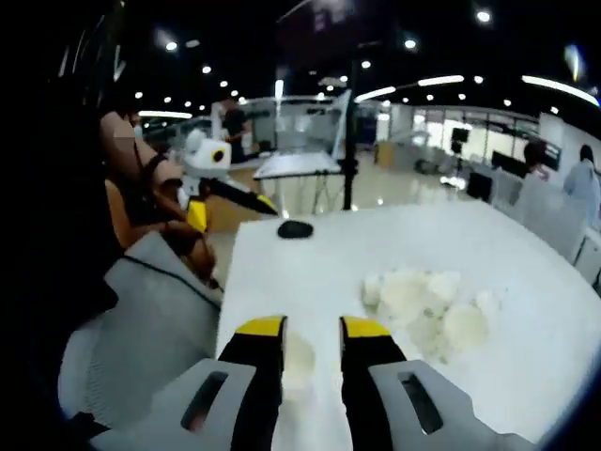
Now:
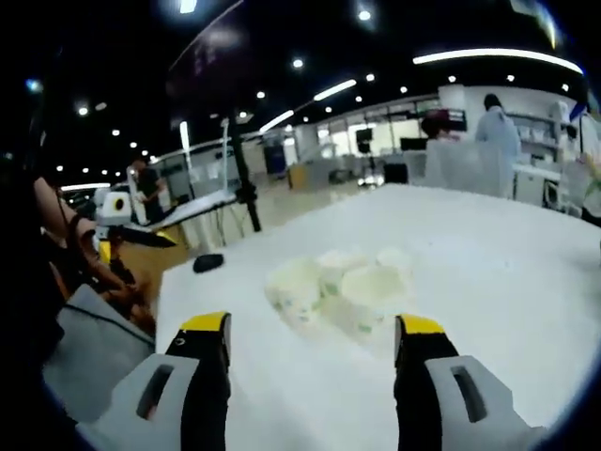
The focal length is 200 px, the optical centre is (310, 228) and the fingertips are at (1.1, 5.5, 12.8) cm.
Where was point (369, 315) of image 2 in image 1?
[453, 349]
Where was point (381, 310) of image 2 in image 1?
[463, 346]
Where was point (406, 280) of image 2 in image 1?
[490, 326]
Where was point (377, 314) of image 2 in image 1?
[458, 349]
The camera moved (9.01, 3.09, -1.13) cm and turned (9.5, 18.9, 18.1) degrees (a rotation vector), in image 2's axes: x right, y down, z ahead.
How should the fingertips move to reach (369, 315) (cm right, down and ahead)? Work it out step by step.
Same point in image 1: (453, 349)
Lens distortion: too large to triangulate
Depth by eye ≈ 19.1 cm
Right of the camera ≈ 6.2 cm
Down from the camera ≈ 9.2 cm
From the fingertips = (right, down, depth) − fingertips = (6.2, 9.2, 19.1) − (1.1, 5.5, 12.8) = (5.1, 3.7, 6.3) cm
Between the fingers? no
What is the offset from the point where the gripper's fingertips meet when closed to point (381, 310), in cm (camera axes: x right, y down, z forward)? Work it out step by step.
Same point in image 1: (463, 346)
Lens distortion: too large to triangulate
Depth by eye ≈ 19.2 cm
Right of the camera ≈ 7.6 cm
Down from the camera ≈ 8.8 cm
From the fingertips = (right, down, depth) − fingertips = (7.6, 8.8, 19.2) − (1.1, 5.5, 12.8) = (6.5, 3.3, 6.4) cm
Between the fingers? no
